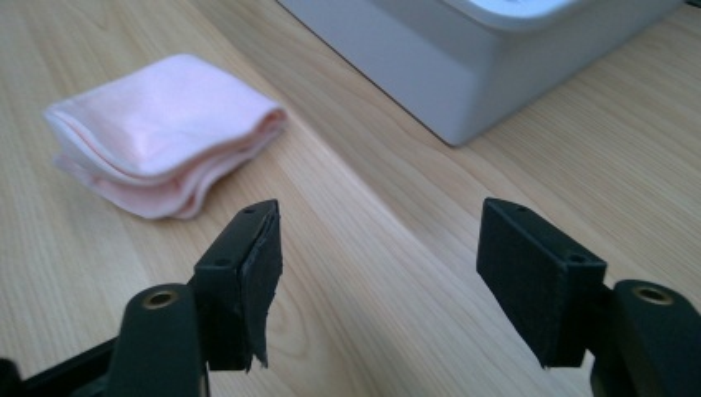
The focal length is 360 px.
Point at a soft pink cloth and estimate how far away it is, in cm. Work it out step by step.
Location: (159, 131)
Opposite edges: (93, 189), (217, 67)
Apparent size = sqrt((217 - 93)**2 + (189 - 67)**2) = 174 px
Real size ~ 9.2 cm
Distance from the camera = focal length * real size / apparent size = 360 * 9.2 / 174 = 19.0 cm
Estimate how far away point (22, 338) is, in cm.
14.2
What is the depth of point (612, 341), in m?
0.06
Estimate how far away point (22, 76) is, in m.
0.22
